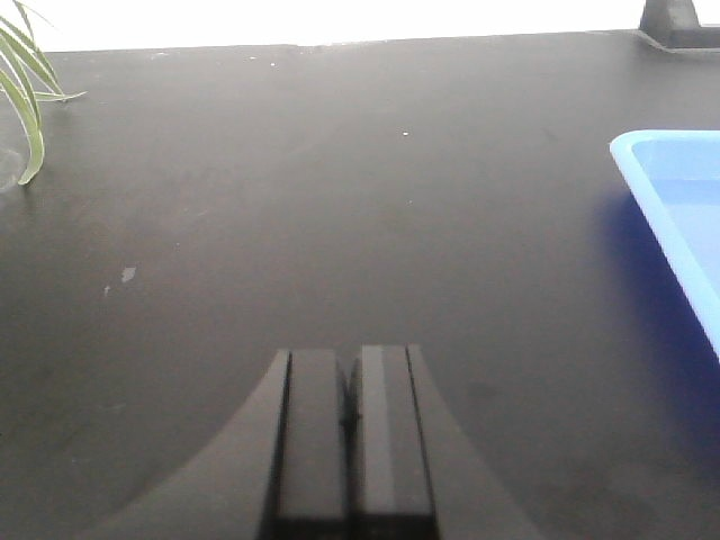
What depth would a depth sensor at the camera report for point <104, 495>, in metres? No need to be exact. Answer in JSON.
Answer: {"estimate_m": 0.24}
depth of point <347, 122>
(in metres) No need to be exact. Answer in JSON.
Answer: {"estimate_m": 0.54}
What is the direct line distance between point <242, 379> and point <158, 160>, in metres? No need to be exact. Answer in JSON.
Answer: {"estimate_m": 0.27}
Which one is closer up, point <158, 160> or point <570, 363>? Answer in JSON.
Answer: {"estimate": "point <570, 363>"}
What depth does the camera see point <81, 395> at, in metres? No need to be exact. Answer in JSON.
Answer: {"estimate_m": 0.28}
